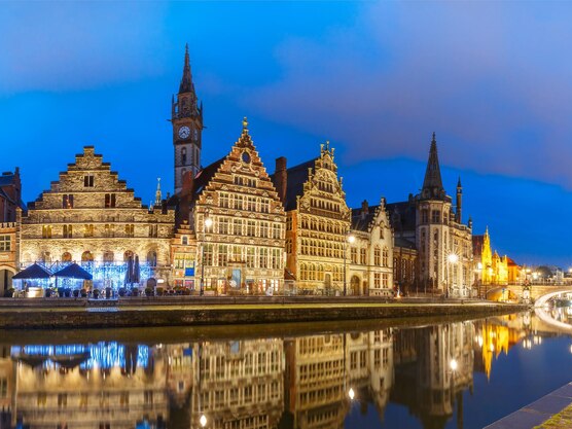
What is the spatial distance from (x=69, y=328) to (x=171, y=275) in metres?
15.9

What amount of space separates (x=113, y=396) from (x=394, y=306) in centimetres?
3990

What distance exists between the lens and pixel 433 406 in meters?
18.2

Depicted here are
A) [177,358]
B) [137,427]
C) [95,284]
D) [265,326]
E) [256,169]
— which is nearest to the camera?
[137,427]

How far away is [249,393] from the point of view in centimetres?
1932

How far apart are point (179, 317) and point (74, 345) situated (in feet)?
31.4

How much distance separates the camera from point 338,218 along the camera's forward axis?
2611 inches

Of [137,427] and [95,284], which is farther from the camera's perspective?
[95,284]

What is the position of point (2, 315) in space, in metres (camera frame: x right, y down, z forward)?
(-18.05, 6.42, 36.21)

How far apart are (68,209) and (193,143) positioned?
24380 millimetres

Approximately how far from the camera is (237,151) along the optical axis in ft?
187

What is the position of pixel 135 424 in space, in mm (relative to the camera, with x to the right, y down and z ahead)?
(-3968, 5525, 15004)

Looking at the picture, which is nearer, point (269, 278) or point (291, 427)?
point (291, 427)

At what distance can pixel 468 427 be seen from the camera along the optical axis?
15.7 metres

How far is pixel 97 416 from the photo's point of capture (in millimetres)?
16015

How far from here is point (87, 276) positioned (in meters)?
44.1

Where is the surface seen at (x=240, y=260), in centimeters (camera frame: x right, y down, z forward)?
(-448, 453, 5587)

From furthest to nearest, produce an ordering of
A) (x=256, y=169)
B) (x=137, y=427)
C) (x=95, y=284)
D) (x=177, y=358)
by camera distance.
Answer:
(x=256, y=169) → (x=95, y=284) → (x=177, y=358) → (x=137, y=427)

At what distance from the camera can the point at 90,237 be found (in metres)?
50.3

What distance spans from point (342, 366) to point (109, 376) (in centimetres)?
989

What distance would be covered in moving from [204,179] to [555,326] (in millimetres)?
37403

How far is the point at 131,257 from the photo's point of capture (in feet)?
161
